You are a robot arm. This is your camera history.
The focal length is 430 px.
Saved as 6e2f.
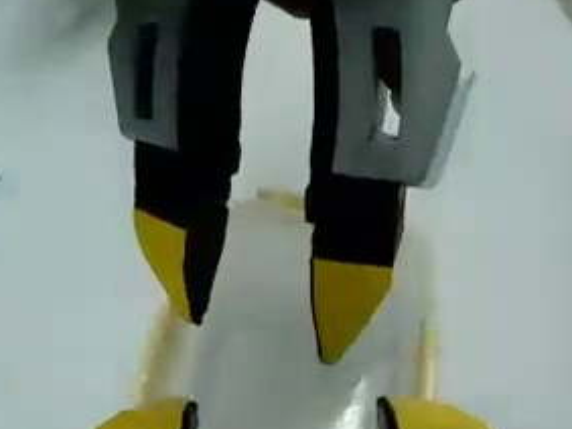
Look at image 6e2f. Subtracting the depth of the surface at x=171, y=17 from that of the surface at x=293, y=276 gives 7 inches.
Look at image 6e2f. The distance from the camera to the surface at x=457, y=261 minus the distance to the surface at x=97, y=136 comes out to -4 inches.
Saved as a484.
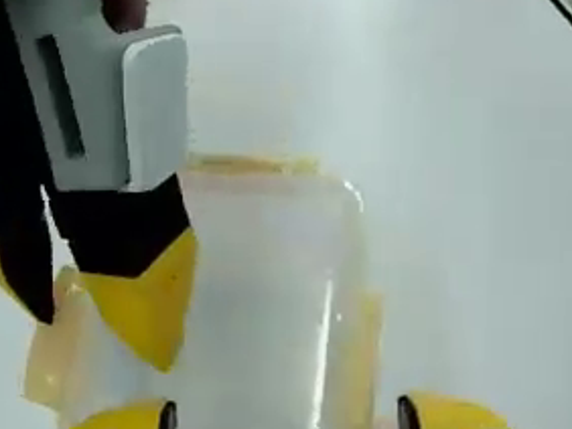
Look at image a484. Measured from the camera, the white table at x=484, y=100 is 11 inches away.
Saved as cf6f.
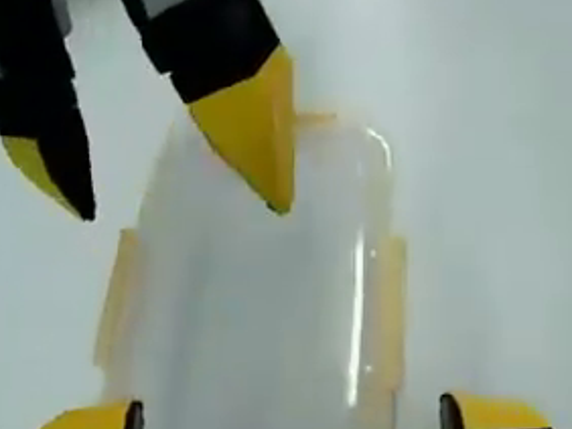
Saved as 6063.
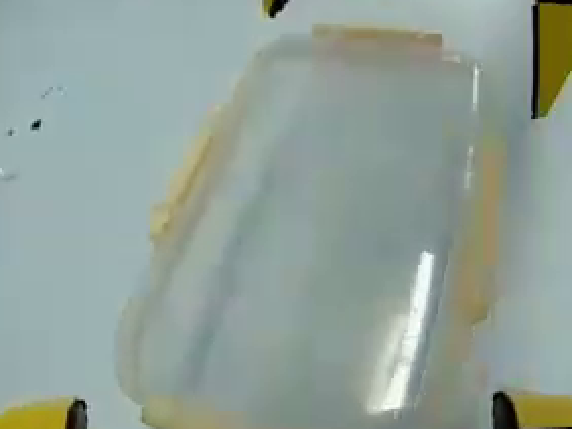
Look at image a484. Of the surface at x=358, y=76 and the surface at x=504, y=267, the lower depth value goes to the surface at x=504, y=267.
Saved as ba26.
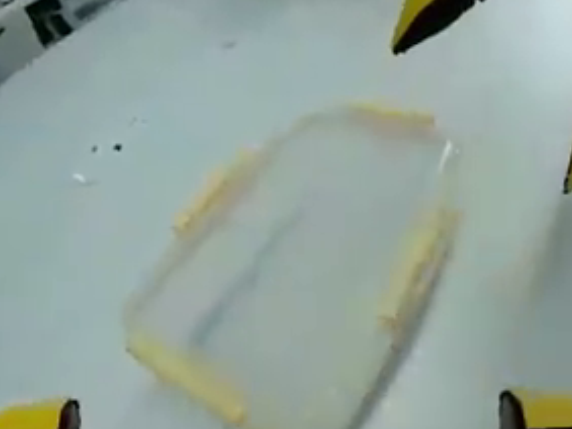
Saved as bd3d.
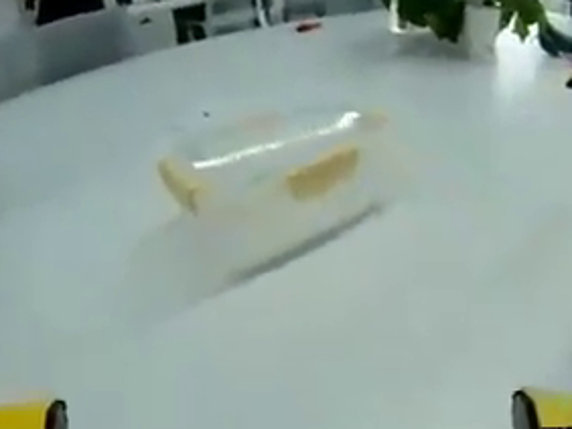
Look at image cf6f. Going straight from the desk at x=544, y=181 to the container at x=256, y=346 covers 8 inches.
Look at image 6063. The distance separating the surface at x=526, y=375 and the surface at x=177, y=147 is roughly 10 inches.
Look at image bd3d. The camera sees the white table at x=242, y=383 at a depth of 9 inches.
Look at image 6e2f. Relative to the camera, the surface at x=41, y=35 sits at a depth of 19 inches.
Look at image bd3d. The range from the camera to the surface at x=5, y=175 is 21 inches.
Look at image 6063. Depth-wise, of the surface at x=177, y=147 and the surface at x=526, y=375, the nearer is the surface at x=526, y=375.
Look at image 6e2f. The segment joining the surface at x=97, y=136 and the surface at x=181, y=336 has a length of 8 inches.
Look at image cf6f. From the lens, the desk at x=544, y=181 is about 9 inches away.
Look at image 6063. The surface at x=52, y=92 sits 14 inches from the camera.
